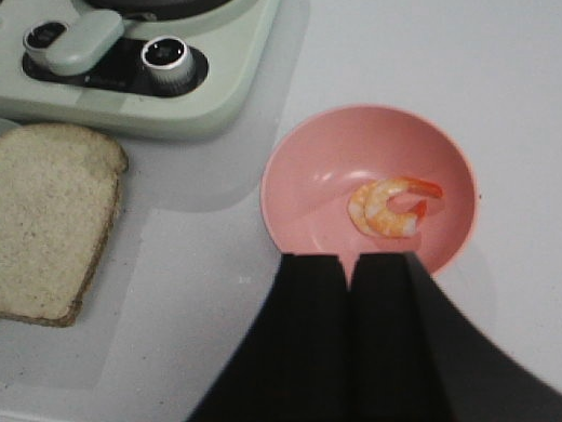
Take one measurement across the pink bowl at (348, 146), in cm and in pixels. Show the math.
Physical size ≈ 13.4 cm
Edge pixels: (260, 194), (475, 186)
Size in the image = √((475 − 260)² + (194 − 186)²) = 215 px
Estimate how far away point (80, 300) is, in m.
0.322
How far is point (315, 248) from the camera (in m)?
0.356
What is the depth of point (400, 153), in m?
0.376
